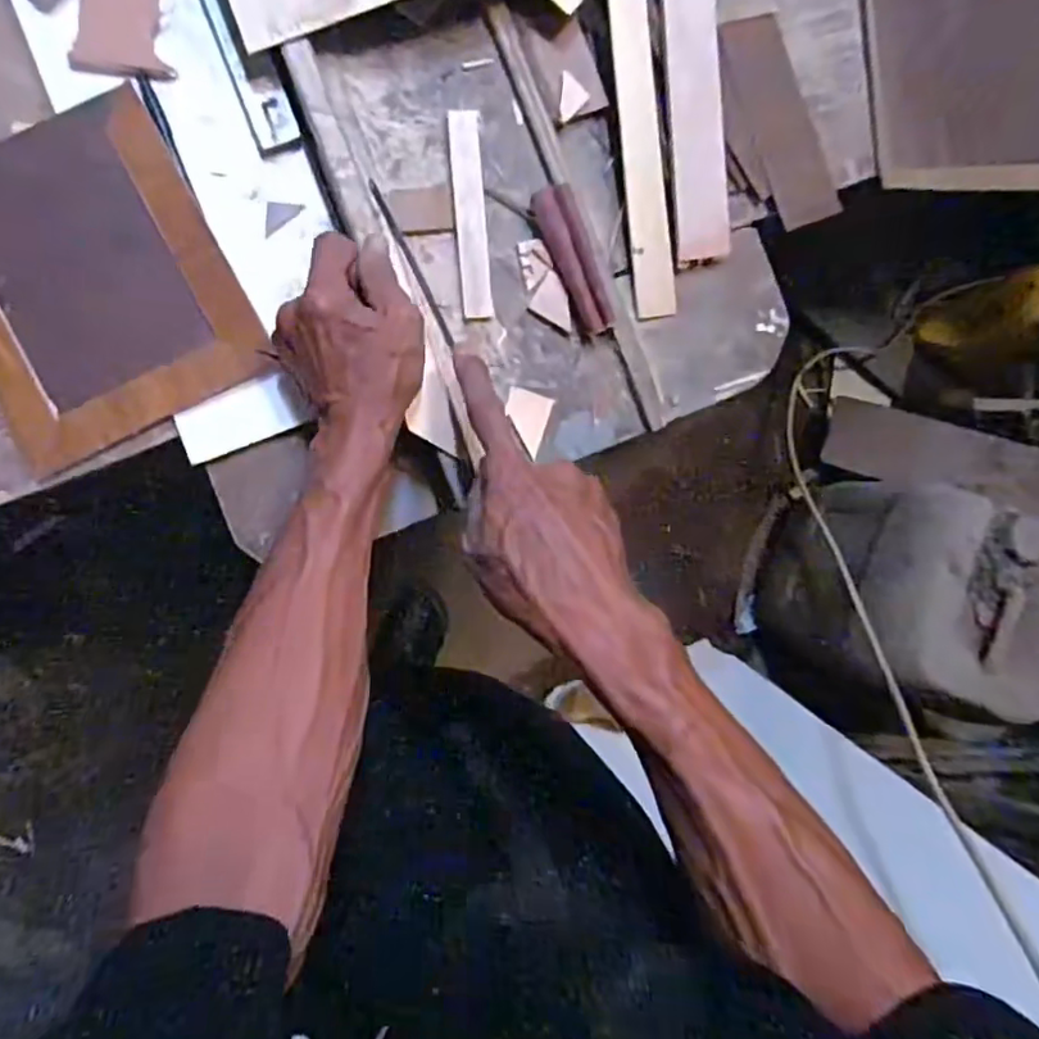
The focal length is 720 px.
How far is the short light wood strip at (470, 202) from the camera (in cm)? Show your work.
Edges: (462, 110), (478, 321)
Actual size ≈ 14.0 cm
Size in the image = √((478 - 462)² + (321 - 110)²) = 212 px
Depth = focal length · actual size / size in the image = 720 · 14.0 / 212 = 47.5 cm
